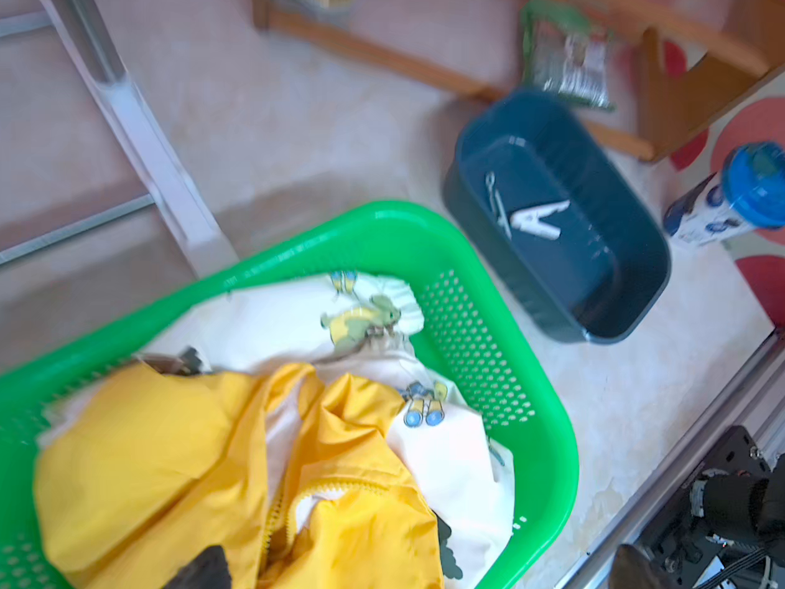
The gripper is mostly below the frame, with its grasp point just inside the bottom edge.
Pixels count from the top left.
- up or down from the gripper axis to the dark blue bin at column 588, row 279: down
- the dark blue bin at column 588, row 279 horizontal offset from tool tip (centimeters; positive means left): -19.2
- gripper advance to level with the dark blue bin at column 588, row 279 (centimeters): 38.7
